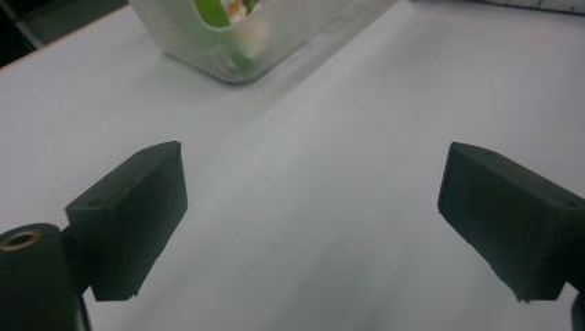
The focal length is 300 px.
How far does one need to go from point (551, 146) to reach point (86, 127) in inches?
12.37

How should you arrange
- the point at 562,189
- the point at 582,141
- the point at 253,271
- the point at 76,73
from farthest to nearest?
the point at 76,73 → the point at 582,141 → the point at 253,271 → the point at 562,189

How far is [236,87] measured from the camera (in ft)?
0.783

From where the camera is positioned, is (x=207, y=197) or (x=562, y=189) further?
(x=207, y=197)

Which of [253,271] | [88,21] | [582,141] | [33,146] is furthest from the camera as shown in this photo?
[88,21]

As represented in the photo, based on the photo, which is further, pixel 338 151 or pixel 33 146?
pixel 33 146

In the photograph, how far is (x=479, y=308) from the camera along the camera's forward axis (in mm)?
120

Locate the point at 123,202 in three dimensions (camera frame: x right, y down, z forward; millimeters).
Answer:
(-39, 8, 68)

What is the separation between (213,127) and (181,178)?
123 mm

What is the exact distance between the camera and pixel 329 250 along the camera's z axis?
14.4 cm

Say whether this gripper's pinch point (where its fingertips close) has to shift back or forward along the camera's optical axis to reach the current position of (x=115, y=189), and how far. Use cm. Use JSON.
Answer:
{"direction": "back", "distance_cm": 3.7}

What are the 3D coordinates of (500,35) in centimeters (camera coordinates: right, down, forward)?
(16.4, -10.3, 23.5)

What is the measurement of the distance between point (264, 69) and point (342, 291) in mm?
174

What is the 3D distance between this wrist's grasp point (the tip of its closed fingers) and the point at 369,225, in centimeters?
6.4

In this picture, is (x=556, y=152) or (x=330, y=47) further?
(x=330, y=47)

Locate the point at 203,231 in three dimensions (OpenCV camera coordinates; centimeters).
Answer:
(-4.8, 3.5, 16.1)

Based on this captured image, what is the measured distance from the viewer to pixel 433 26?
0.837 ft

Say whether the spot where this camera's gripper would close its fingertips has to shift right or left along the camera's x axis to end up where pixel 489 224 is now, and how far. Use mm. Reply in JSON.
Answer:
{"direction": "right", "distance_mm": 47}

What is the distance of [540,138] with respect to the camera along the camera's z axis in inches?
6.63

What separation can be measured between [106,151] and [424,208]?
8.33 inches

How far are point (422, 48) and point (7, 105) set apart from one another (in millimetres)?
369

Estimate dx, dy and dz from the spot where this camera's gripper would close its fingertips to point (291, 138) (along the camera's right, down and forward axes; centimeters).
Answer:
(-0.5, -1.3, 8.7)

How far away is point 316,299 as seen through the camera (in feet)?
0.430

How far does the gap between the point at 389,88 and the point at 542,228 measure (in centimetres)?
16.5

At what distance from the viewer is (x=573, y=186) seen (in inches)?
5.81

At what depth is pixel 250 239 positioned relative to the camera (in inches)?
6.07

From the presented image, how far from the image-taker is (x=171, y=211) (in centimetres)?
8.8
